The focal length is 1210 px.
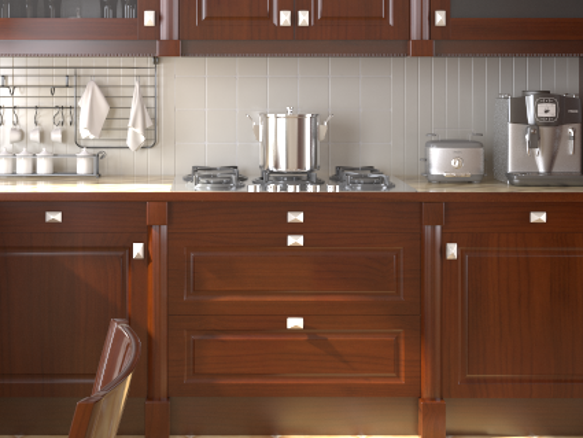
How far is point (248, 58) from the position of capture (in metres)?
4.53

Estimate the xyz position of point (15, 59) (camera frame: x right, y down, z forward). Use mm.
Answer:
(-1035, -593, 4469)

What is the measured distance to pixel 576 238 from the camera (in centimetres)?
409

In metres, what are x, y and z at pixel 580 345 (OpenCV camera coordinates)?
(0.95, 0.40, 4.14)

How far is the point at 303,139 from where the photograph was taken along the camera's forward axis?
419 centimetres

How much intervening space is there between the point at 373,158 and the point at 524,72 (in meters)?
0.65

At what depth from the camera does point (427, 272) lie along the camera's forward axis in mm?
4055

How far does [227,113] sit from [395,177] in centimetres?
67

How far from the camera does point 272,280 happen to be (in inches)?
159

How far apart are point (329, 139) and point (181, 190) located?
81cm

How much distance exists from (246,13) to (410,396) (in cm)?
138

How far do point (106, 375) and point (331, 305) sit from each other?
2750mm

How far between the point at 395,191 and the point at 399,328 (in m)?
0.46

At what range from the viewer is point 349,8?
4.07m

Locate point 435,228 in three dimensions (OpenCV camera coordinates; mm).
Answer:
(468, 27, 4035)

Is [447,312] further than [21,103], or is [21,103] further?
[21,103]

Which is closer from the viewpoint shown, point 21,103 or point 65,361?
point 65,361

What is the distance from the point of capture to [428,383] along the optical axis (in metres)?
4.10

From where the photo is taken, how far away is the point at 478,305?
4.10m

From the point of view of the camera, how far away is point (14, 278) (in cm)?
399
